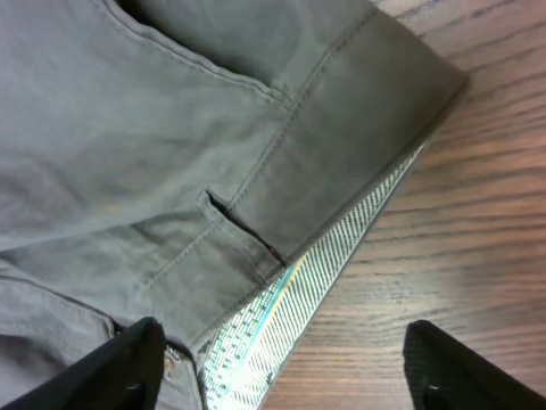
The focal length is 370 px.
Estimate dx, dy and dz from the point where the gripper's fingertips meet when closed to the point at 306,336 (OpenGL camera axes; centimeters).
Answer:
(1.5, -3.5, -10.0)

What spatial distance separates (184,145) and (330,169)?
70 millimetres

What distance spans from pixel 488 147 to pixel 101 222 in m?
0.195

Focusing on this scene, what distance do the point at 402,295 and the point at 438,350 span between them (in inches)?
4.01

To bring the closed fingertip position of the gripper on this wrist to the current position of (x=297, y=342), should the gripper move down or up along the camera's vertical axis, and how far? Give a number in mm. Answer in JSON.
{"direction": "down", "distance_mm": 39}

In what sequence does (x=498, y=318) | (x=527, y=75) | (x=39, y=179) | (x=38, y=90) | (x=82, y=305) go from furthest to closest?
(x=82, y=305)
(x=39, y=179)
(x=38, y=90)
(x=498, y=318)
(x=527, y=75)

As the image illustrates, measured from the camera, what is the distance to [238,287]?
195 mm

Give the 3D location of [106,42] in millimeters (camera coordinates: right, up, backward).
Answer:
(-77, 75, -171)

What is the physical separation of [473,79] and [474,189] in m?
0.043

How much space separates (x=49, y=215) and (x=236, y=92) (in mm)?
141

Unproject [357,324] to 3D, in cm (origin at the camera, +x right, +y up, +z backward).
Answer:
(4.3, -5.9, -18.3)

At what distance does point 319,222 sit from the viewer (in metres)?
0.169

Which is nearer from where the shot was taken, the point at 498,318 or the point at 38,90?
the point at 498,318

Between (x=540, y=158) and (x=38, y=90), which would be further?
(x=38, y=90)

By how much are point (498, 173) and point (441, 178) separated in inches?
0.82

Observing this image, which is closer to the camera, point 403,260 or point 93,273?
point 403,260

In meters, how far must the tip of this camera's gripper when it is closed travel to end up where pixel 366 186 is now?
0.084

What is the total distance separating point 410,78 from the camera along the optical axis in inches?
5.45

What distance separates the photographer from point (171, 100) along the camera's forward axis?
0.172m

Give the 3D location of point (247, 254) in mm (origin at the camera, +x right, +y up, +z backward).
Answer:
(-13, -25, -185)

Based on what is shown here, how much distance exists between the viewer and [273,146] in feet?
0.531

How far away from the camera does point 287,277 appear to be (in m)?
0.186

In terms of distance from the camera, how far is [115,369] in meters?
0.071

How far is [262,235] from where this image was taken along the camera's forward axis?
17.9cm

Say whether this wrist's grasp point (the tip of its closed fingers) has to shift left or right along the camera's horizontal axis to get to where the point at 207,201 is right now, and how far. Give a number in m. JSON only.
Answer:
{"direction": "left", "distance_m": 0.034}

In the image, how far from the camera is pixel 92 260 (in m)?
0.221

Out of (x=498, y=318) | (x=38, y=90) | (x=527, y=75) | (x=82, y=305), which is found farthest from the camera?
(x=82, y=305)
